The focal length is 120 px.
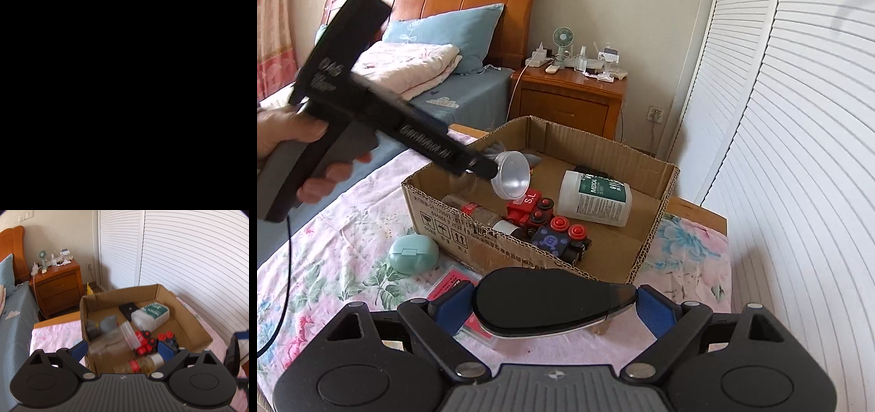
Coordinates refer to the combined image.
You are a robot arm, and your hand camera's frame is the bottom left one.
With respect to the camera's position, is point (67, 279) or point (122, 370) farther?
point (67, 279)

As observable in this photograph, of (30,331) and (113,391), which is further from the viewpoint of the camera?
(30,331)

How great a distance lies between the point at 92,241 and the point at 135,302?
119.2cm

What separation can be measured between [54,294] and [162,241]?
3.114 feet

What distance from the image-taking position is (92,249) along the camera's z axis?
121.1 cm

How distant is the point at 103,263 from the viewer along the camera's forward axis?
125.2 cm

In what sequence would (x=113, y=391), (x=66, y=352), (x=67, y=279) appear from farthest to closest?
(x=67, y=279)
(x=66, y=352)
(x=113, y=391)

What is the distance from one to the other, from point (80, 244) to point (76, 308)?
2.424ft

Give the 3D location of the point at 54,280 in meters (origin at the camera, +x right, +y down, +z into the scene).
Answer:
(-0.584, -0.286, 0.832)

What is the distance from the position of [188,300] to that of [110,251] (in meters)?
0.883

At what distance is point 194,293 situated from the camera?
46.0 cm

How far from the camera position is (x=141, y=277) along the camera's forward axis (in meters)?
0.749

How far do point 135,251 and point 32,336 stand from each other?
2.495 ft

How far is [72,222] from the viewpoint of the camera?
0.862 m

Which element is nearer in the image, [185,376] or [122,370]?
[185,376]

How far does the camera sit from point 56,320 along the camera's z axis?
0.330 m

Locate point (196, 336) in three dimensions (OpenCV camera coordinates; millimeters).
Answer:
(177, 53, 239)

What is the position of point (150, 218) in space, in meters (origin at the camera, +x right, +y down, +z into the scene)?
(0.148, -0.527, 0.463)

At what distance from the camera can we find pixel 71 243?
1014 mm

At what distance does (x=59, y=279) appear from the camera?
2.806 feet

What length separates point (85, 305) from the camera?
12.51 inches

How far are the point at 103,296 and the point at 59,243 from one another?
3.713ft

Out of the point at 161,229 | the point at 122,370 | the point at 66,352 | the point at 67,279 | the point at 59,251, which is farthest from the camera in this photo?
the point at 59,251
